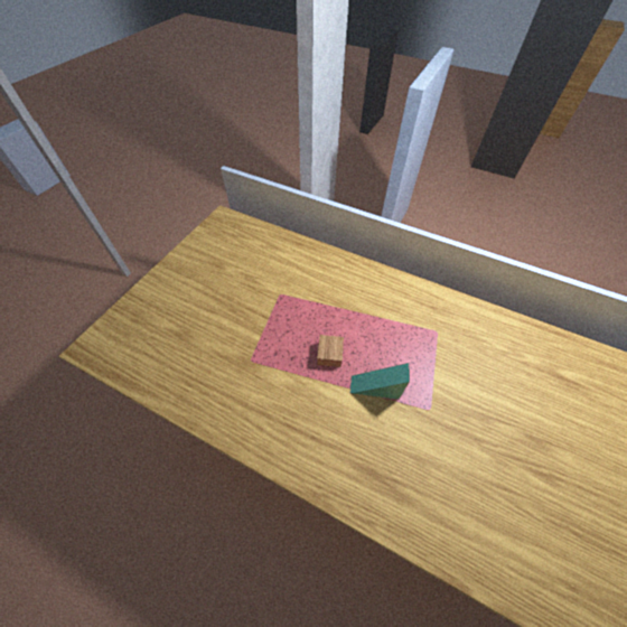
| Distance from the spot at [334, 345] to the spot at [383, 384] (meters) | 0.190 |
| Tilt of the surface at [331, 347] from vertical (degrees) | 90 |
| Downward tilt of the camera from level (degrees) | 55 |
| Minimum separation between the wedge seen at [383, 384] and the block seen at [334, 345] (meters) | 0.040 |
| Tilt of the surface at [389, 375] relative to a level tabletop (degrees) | 41 |
